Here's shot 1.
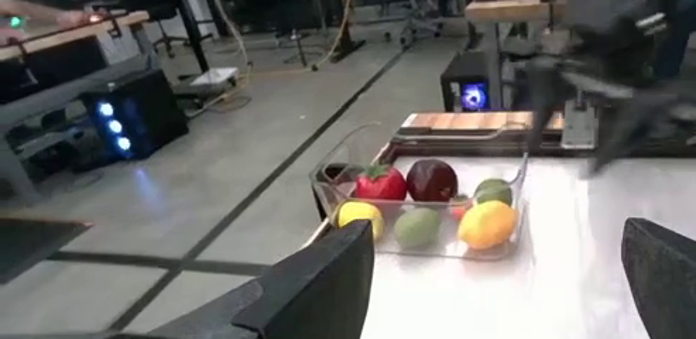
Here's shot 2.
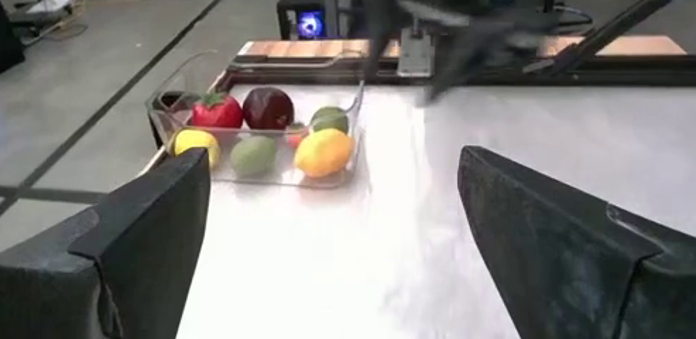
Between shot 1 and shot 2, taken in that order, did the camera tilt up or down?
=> down
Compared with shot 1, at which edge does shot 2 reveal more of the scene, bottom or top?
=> bottom
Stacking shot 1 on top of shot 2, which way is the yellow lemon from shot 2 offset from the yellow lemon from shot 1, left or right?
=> left
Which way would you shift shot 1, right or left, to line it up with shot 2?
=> left
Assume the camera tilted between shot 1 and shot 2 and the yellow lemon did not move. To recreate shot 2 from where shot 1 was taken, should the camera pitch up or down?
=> down
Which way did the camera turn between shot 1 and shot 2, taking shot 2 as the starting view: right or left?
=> left
